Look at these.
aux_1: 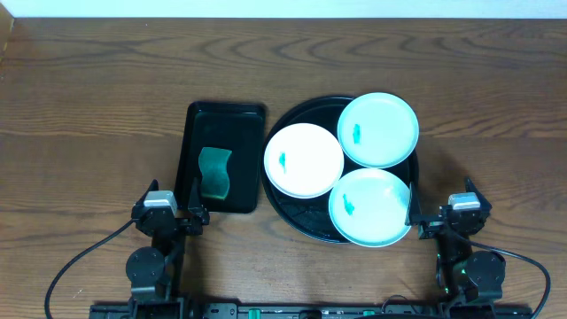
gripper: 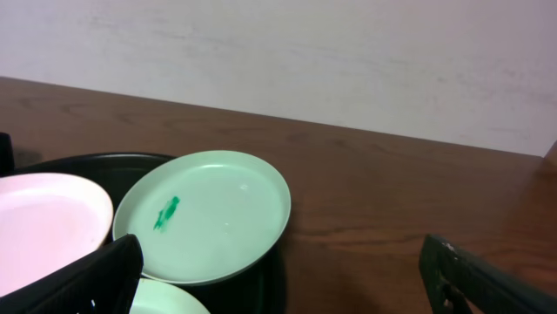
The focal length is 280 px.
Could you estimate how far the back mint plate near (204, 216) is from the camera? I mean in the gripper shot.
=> 0.312 metres
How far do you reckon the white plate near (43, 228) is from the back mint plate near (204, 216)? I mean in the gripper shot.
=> 0.159 metres
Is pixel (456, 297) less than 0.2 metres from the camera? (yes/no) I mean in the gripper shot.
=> Yes
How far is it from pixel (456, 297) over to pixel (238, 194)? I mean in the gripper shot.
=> 0.272 metres
